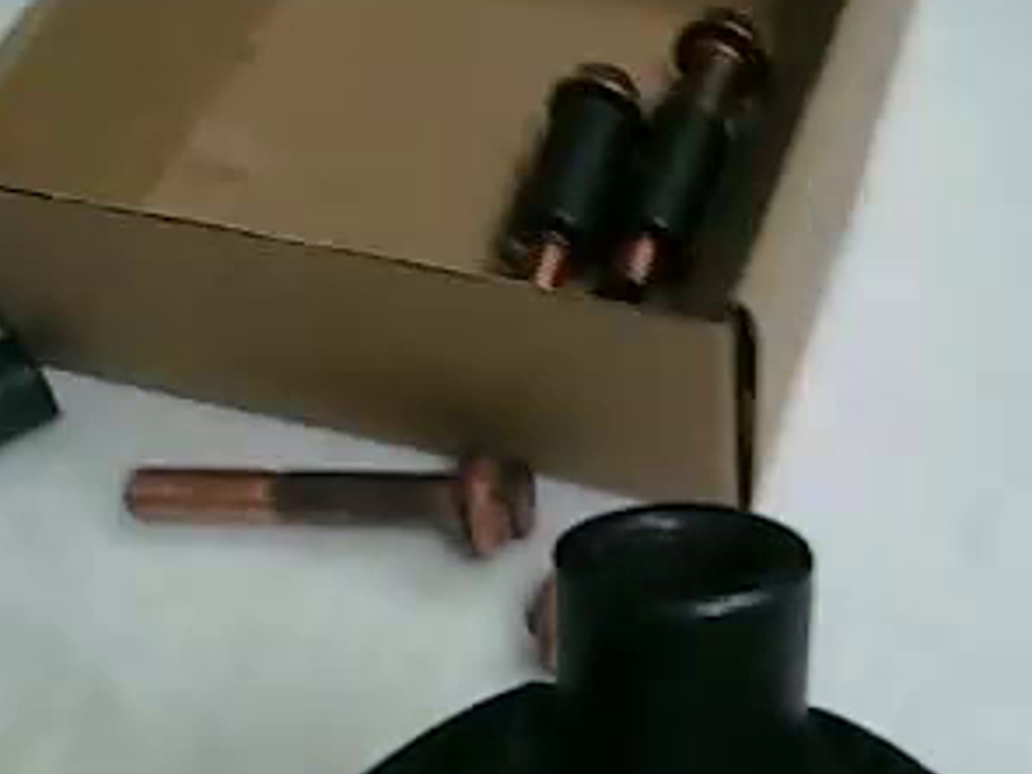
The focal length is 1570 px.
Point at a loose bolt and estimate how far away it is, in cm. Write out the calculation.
Pixel: (330, 502)
Opposite edges: (127, 509), (533, 509)
Size in pixels = 533 - 127 = 406 px
Actual size ≈ 7.6 cm
Distance = focal length × actual size / size in pixels = 1570 × 7.6 / 406 = 29.4 cm
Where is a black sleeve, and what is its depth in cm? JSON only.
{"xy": [680, 726], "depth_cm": 12.1}
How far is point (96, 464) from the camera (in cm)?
30.2
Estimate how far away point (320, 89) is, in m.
0.355
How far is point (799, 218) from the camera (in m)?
0.270
